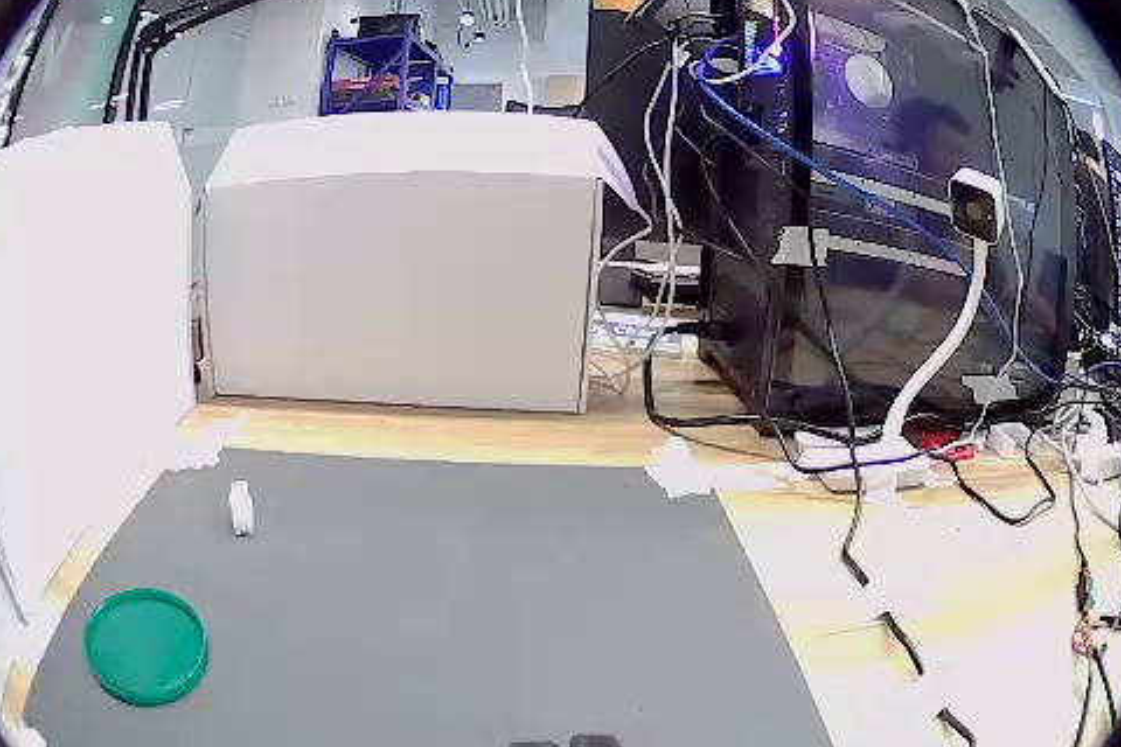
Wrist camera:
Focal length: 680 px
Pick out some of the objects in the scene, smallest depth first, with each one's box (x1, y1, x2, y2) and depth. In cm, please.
green round lid: [86, 588, 208, 707]; 22.7 cm
small white bottle: [229, 481, 255, 537]; 34.2 cm
white webcam: [948, 168, 1007, 245]; 36.5 cm
white cardboard box: [203, 112, 631, 413]; 49.4 cm
blue metal shelf: [320, 19, 451, 114]; 436.3 cm

